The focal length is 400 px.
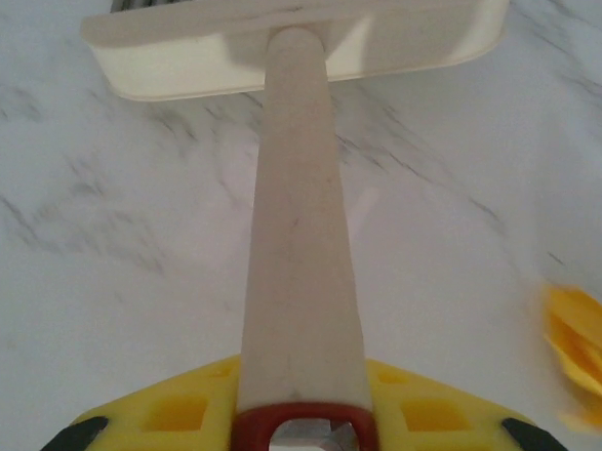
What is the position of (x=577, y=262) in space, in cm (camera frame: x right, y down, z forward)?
(10.7, 1.5, 15.4)

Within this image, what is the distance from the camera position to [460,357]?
0.145m

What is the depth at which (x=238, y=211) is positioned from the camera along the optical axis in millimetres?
158

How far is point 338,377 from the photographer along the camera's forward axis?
68 mm

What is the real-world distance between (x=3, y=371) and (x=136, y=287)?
0.053 metres

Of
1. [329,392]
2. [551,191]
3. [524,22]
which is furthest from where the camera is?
[524,22]

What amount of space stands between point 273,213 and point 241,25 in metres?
0.081

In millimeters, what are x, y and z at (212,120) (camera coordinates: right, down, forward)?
(-37, -44, 168)

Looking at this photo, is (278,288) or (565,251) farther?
(565,251)

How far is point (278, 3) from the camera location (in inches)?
5.43

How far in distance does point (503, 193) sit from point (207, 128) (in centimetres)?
12.3

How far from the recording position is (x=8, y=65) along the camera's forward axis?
0.570 feet

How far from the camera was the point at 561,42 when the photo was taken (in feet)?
0.590

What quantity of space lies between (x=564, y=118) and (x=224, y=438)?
0.183 m

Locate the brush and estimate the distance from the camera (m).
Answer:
(301, 209), 0.090 m

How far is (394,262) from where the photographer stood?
154mm

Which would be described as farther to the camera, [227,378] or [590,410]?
[590,410]

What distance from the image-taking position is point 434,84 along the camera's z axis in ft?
0.569
